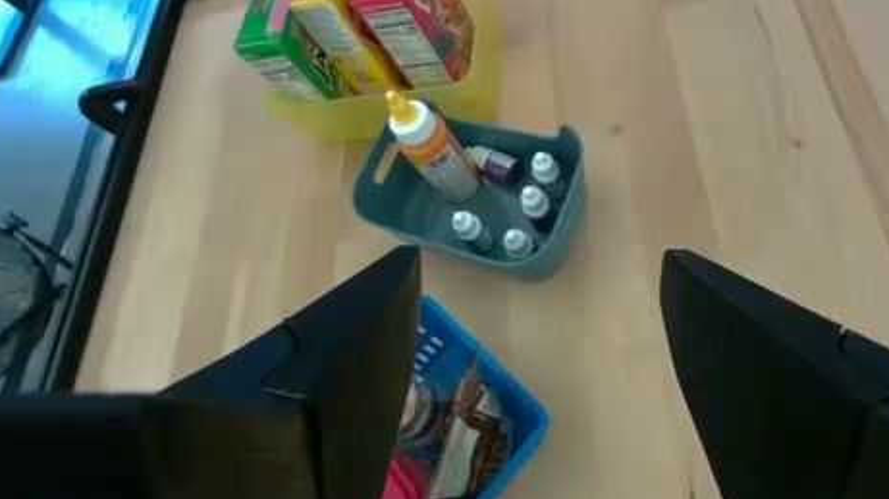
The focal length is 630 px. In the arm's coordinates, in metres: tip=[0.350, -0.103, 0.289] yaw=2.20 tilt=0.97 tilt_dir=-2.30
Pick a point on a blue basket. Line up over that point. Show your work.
Blue basket: pixel (434, 359)
Spot straight below the gripper: (664, 482)
Gap right in the image ≈ -0.136 m
Gap up in the image ≈ 0.079 m
Image right, in the arm's axes = (cos(yaw), sin(yaw)) = (cos(2.20), sin(2.20)) = (-0.589, 0.808)
Image up, in the arm's axes = (-sin(yaw), cos(yaw)) = (-0.808, -0.589)
Move = gap right × image right + gap up × image up = -0.136 × (-0.589, 0.808) + 0.079 × (-0.808, -0.589) = (0.016, -0.156) m
New position = tip + move = (0.350, -0.103) + (0.016, -0.156) = (0.366, -0.259) m
Length of the move = √(0.016² + (-0.156)²) = 0.157 m
Already lined up (within 0.02 m)? 0.157 ≥ 0.02, so no
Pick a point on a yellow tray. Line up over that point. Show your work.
Yellow tray: pixel (342, 120)
Spot straight below the gripper: (664, 482)
Gap right in the image ≈ -0.211 m
Gap up in the image ≈ 0.271 m
Image right, in the arm's axes = (cos(yaw), sin(yaw)) = (cos(2.20), sin(2.20)) = (-0.589, 0.808)
Image up, in the arm's axes = (-sin(yaw), cos(yaw)) = (-0.808, -0.589)
Move = gap right × image right + gap up × image up = -0.211 × (-0.589, 0.808) + 0.271 × (-0.808, -0.589) = (-0.095, -0.330) m
New position = tip + move = (0.350, -0.103) + (-0.095, -0.330) = (0.255, -0.433) m
Length of the move = √((-0.095)² + (-0.330)²) = 0.343 m
Already lined up (within 0.02 m)? 0.343 ≥ 0.02, so no
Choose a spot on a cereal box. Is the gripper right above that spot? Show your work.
Cereal box: pixel (409, 8)
Spot straight below the gripper: (664, 482)
Gap right in the image ≈ -0.120 m
Gap up in the image ≈ 0.295 m
Image right, in the arm's axes = (cos(yaw), sin(yaw)) = (cos(2.20), sin(2.20)) = (-0.589, 0.808)
Image up, in the arm's axes = (-sin(yaw), cos(yaw)) = (-0.808, -0.589)
Move = gap right × image right + gap up × image up = -0.120 × (-0.589, 0.808) + 0.295 × (-0.808, -0.589) = (-0.168, -0.271) m
New position = tip + move = (0.350, -0.103) + (-0.168, -0.271) = (0.182, -0.374) m
Length of the move = √((-0.168)² + (-0.271)²) = 0.319 m
Lined up (within 0.02 m)? 0.319 ≥ 0.02, so no
